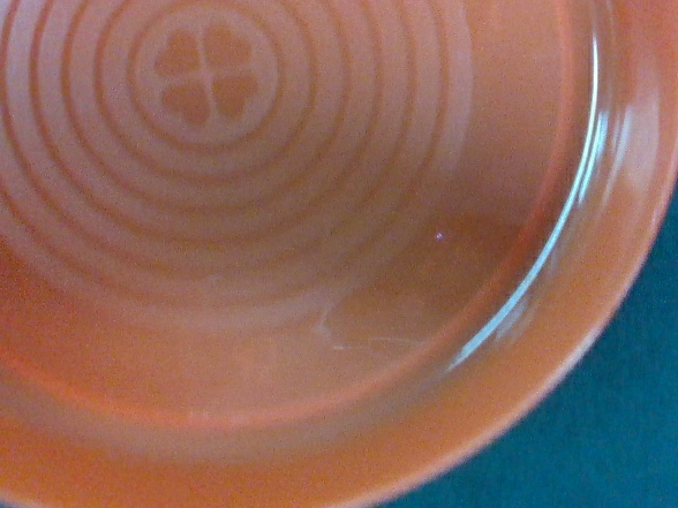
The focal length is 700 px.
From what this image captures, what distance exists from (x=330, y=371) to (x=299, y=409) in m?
0.010

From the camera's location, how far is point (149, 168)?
0.490 feet

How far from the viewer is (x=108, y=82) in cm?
14.9

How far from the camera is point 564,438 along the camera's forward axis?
0.488 feet

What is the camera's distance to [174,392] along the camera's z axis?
0.149 meters

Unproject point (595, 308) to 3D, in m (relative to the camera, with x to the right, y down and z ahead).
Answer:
(0.053, 0.011, 0.146)

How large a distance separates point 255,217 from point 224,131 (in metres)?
0.019

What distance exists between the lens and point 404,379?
149 millimetres

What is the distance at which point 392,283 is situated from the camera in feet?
0.487

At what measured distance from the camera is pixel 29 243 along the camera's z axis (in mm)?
150

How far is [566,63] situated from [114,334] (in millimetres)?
111

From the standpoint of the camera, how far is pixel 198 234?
0.490 ft

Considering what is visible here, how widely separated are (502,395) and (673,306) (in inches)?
1.60

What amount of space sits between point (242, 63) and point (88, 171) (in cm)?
4.0

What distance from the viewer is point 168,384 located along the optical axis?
5.88 inches

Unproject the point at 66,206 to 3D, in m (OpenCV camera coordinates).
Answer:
(-0.058, -0.010, 0.150)

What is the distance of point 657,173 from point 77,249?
0.122m

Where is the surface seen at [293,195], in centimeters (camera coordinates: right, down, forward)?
(-1.0, -1.3, 14.9)
